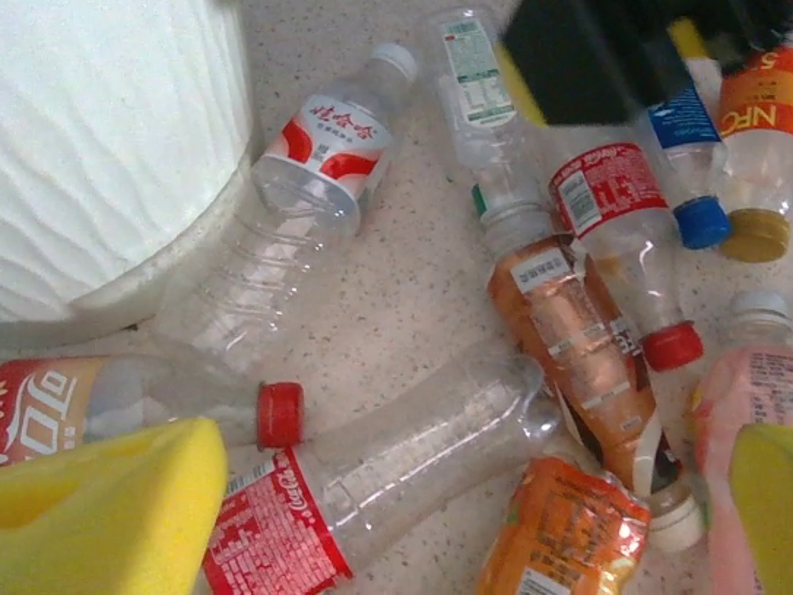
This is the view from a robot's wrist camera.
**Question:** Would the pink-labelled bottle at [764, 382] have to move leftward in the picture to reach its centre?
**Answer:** yes

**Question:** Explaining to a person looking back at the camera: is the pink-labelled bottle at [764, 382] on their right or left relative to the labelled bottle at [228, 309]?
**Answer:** left

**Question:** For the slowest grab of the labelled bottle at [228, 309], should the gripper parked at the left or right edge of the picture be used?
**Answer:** right

